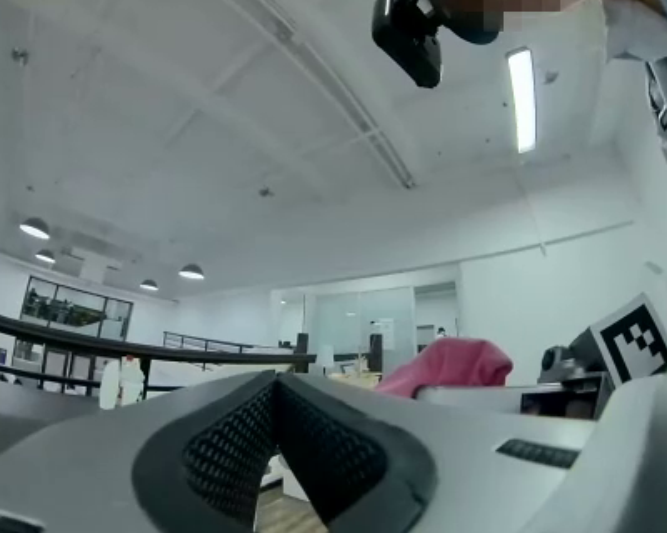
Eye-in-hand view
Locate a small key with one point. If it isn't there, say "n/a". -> n/a
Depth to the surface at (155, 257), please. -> I'd estimate 5.63 meters.
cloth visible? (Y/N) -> Y
